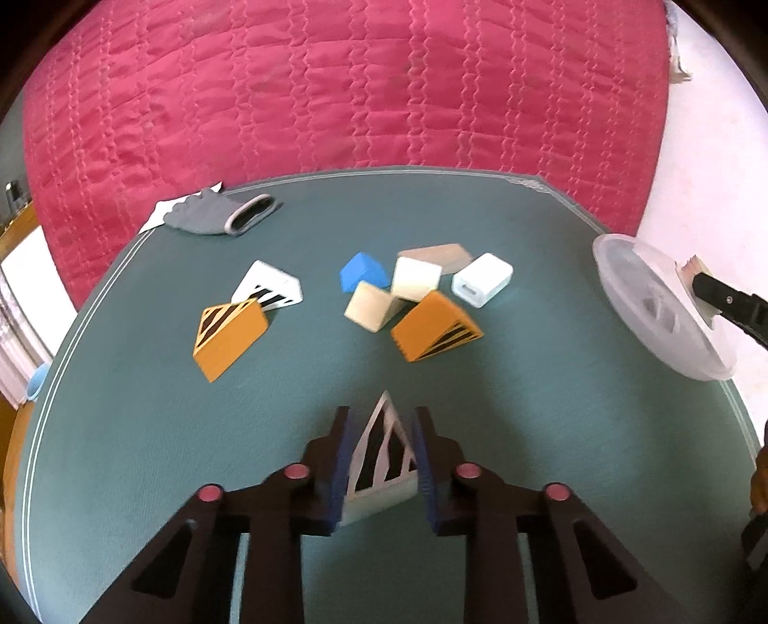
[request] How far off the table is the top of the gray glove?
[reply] 30 millimeters
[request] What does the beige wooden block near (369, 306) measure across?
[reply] 32 millimeters
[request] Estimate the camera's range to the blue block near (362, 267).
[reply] 224 millimeters
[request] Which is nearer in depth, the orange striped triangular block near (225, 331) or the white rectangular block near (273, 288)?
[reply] the orange striped triangular block
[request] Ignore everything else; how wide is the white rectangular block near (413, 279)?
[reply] 31 millimeters
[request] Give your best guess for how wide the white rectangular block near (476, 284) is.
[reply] 31 millimeters
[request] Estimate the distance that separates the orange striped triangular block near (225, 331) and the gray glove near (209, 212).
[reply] 263 millimeters
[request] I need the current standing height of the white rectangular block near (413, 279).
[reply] 37 millimeters
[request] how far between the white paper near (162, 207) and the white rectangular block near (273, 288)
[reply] 422 millimeters
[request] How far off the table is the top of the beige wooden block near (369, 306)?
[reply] 18 millimeters
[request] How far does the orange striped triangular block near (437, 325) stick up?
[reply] 28 millimeters
